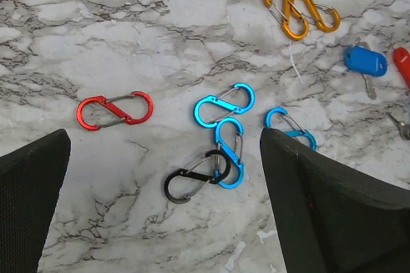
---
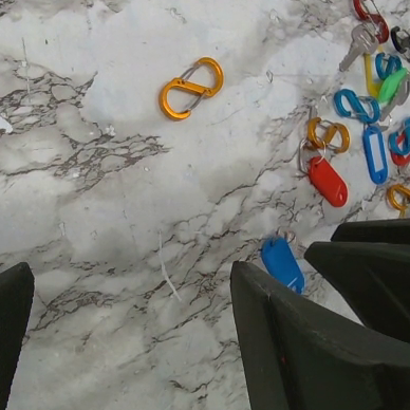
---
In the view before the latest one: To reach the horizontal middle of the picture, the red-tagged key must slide left.
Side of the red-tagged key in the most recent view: right.
